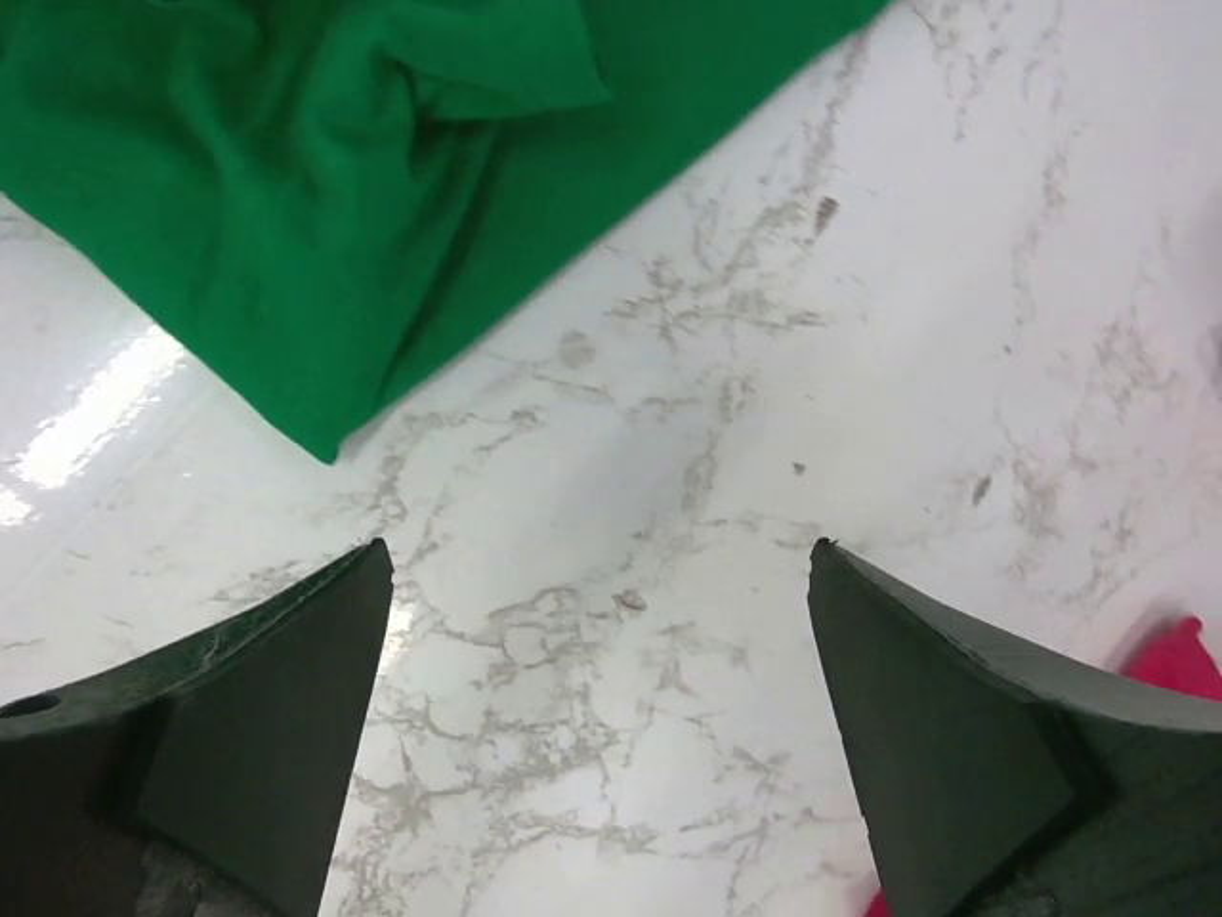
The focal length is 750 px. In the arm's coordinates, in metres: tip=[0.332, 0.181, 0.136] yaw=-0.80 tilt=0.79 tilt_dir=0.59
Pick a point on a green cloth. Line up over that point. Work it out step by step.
Green cloth: at (329, 186)
Going straight down, the gripper lands at: (539, 488)
Offset right in the image: about -0.061 m
Offset up in the image: about 0.091 m
Image right, in the arm's axes = (cos(yaw), sin(yaw)) = (cos(-0.80), sin(-0.80)) = (0.697, -0.717)
Image up, in the arm's axes = (-sin(yaw), cos(yaw)) = (0.717, 0.697)
Move = offset right * image right + offset up * image up = -0.061 * (0.697, -0.717) + 0.091 * (0.717, 0.697) = (0.023, 0.107) m
Goal = tip + move = (0.332, 0.181) + (0.023, 0.107) = (0.355, 0.288) m
Length of the move = sqrt(0.023^2 + 0.107^2) = 0.109 m
Already lined up (within 0.02 m)? 0.109 >= 0.02, so no
